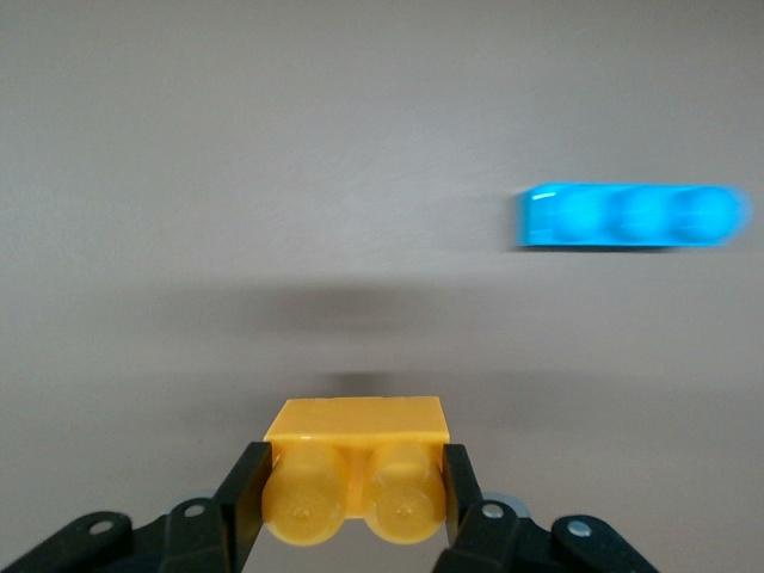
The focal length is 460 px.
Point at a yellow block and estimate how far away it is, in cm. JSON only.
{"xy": [351, 456], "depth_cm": 15.6}
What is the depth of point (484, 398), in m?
0.275
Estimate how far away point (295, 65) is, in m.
0.249
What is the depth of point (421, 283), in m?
0.266
